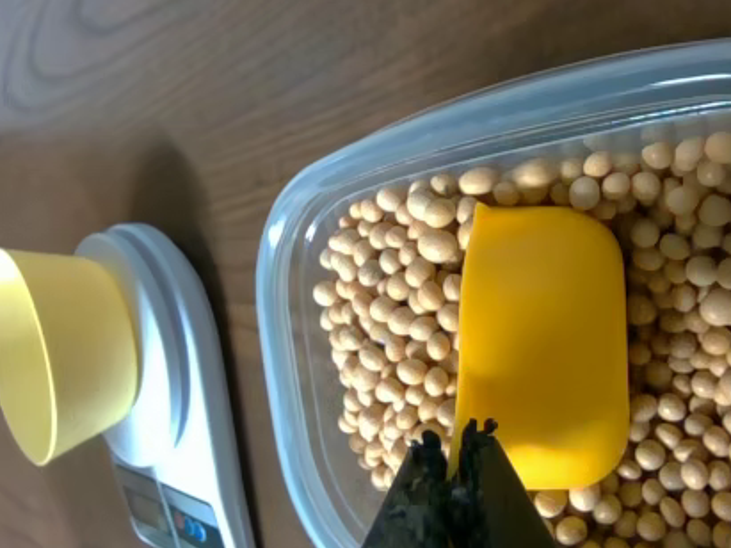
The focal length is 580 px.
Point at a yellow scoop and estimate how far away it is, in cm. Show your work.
Position in the image: (541, 376)
Edges: (536, 488), (555, 206)
Span in pixels = sqrt((555 - 536)^2 + (488 - 206)^2) = 283 px
True span: about 5.7 cm
Distance = focal length * true span / span in pixels = 580 * 5.7 / 283 = 11.7 cm
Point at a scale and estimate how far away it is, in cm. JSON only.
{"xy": [175, 436], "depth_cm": 32.3}
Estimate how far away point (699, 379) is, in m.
0.12
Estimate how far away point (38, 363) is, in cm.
35.8
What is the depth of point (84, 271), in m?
0.30
